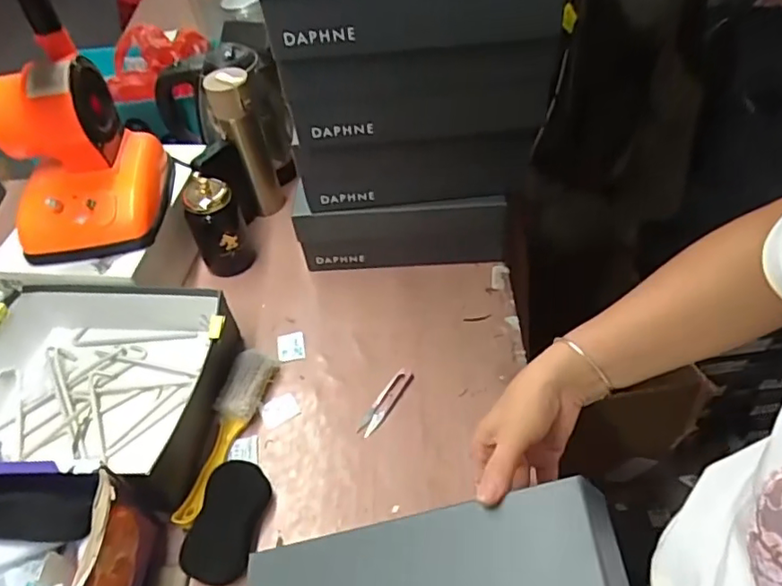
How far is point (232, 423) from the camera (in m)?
0.70
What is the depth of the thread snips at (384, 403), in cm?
73.8
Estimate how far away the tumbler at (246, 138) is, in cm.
92.6
